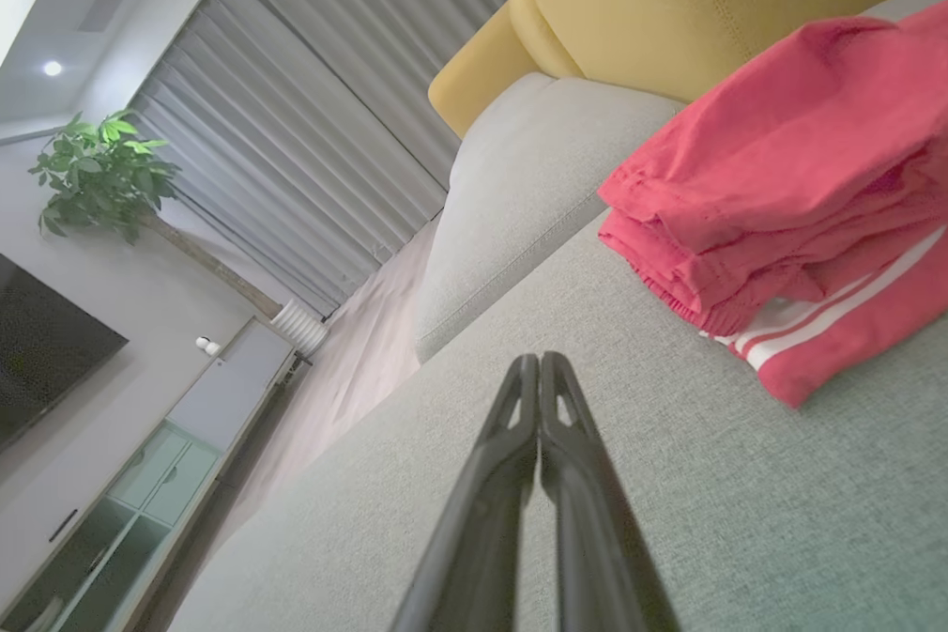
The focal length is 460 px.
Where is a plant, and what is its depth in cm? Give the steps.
Pixel: (103, 172)
Endpoints: (52, 233), (142, 137)
Apparent size = sqrt((142 - 52)^2 + (233 - 137)^2) = 132 px
True size ≈ 80.1 cm
Depth = focal length * true size / apparent size = 460 * 80.1 / 132 = 279.1 cm
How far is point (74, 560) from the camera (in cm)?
164.5
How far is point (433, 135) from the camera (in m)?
3.559
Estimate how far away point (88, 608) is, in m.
1.588
